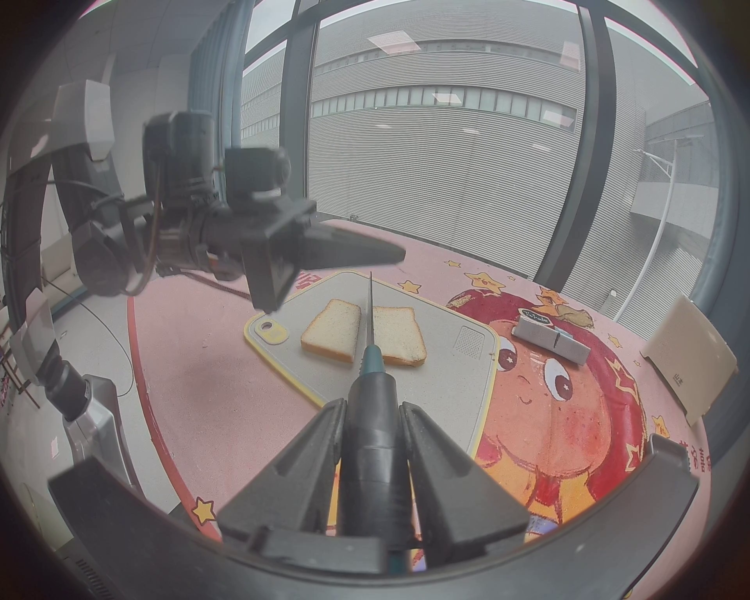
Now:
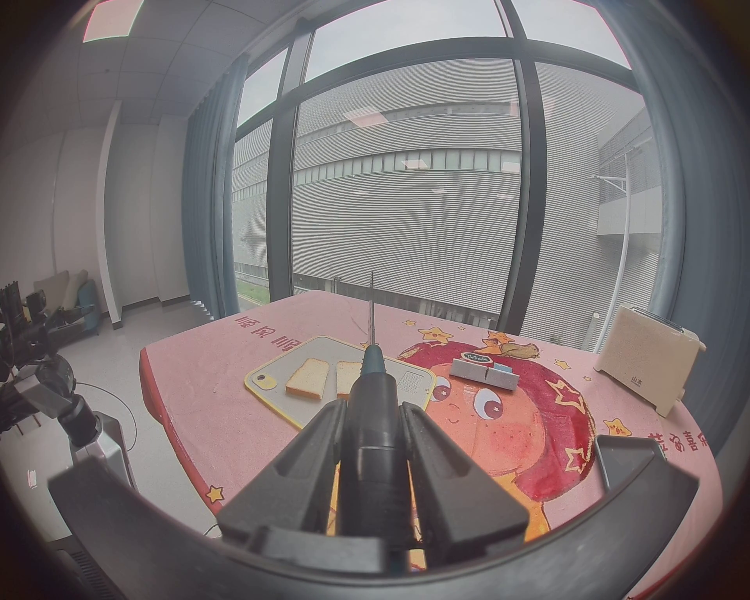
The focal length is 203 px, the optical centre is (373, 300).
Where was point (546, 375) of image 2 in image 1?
[603, 351]
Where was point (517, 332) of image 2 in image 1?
[555, 295]
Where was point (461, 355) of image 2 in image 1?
[519, 311]
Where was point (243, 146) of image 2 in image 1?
[254, 79]
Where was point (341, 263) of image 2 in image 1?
[363, 199]
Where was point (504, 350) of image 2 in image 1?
[561, 313]
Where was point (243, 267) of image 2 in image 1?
hidden
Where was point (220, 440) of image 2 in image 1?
[205, 423]
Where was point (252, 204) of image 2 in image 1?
[263, 137]
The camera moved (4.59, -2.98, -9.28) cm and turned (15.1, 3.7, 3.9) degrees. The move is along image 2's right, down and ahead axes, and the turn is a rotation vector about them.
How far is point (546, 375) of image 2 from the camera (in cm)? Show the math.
Same point in image 1: (603, 351)
Lens distortion: too large to triangulate
Depth: about 31.5 cm
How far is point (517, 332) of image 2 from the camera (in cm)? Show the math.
Same point in image 1: (555, 295)
Lens distortion: too large to triangulate
Depth: about 69.6 cm
